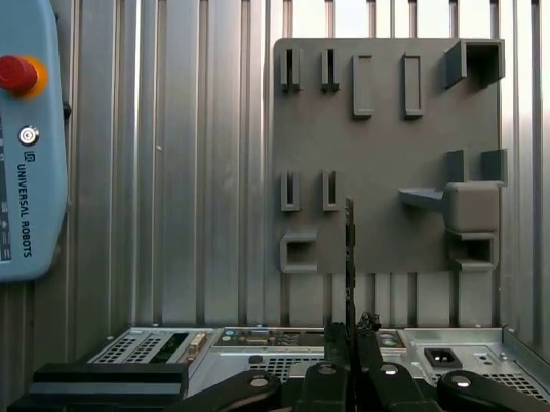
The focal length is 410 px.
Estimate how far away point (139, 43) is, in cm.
38.1
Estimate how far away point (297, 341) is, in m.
0.337
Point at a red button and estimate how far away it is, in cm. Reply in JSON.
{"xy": [17, 76], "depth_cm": 32.4}
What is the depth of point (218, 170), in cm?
37.8
